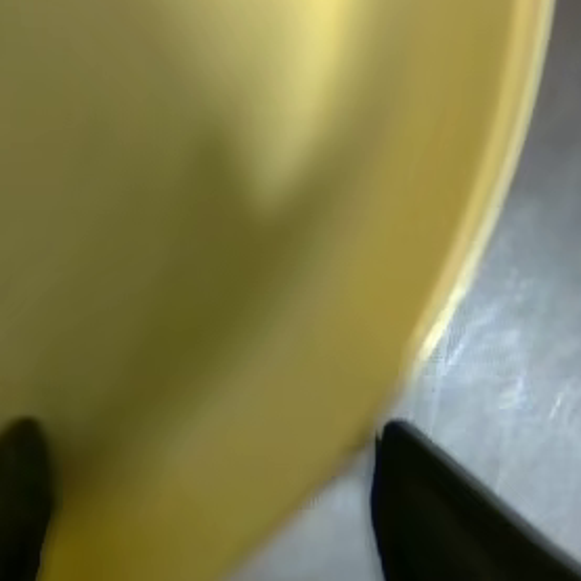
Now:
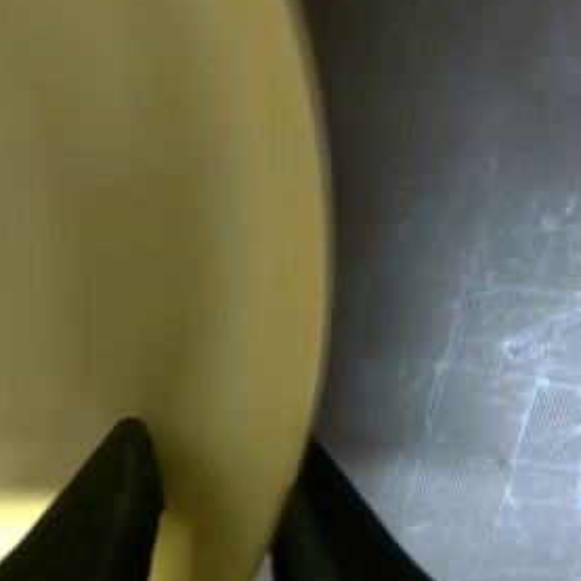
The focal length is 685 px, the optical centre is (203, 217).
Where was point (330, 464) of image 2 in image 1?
on the gripper
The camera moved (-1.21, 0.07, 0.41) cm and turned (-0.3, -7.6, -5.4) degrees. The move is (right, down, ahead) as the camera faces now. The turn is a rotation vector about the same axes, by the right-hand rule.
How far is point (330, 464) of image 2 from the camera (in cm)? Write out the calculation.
Match in image 1: it moves with the camera, so can't triangulate
Estimated depth ≈ 7.8 cm
